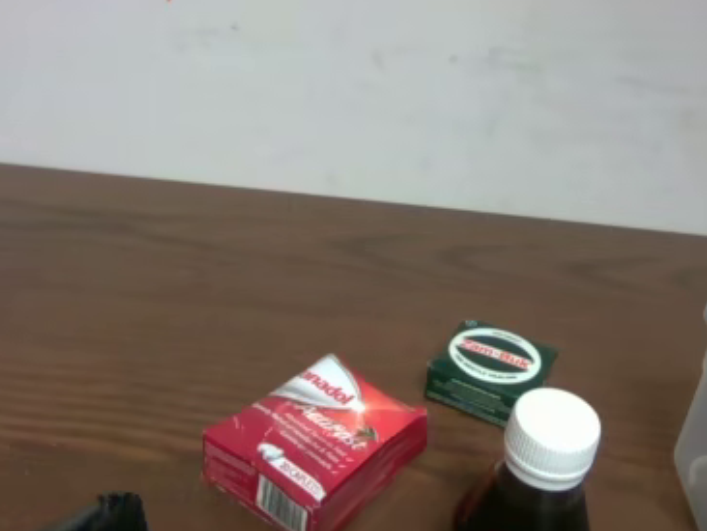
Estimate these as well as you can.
To blur out the white cap at (553,429) for privacy, which half of the image can stay sharp, left or right?

Left.

As a diptych made by cutting this image in two, which panel omits the dark green Zam-Buk ointment box at (493,363), left or right?

Left.

Which would you need a smaller bag to carry, the red box at (304,454) or the white cap at (553,429)?

The white cap.

